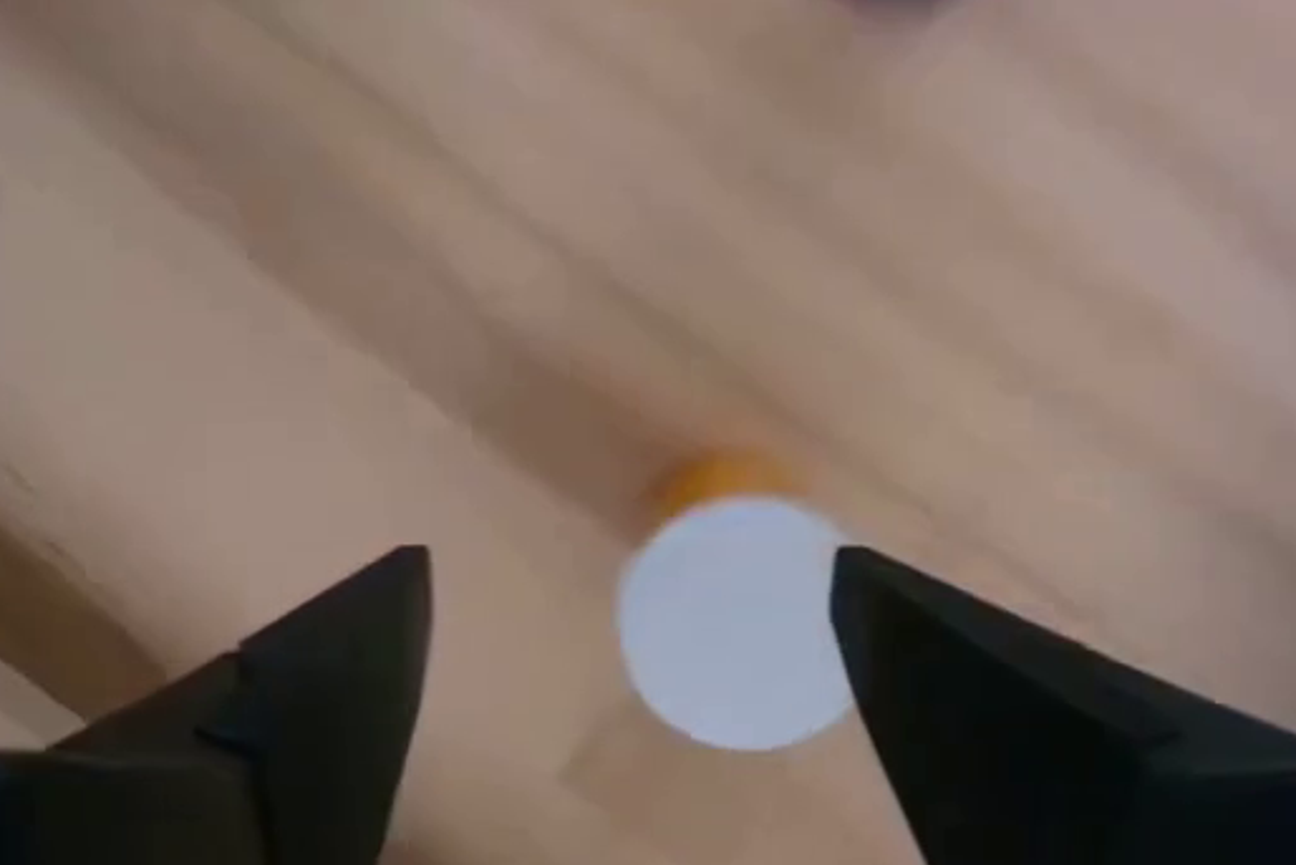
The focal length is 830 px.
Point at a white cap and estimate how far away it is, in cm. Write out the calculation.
Position in the image: (734, 619)
Opposite edges: (727, 497), (739, 747)
Span in pixels = √((739 - 727)² + (747 - 497)²) = 250 px
Actual span ≈ 4.4 cm
Distance from the camera = focal length · actual span / span in pixels = 830 · 4.4 / 250 = 14.6 cm
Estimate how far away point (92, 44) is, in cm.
20.5
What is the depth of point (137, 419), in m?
0.221
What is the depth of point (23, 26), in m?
0.206
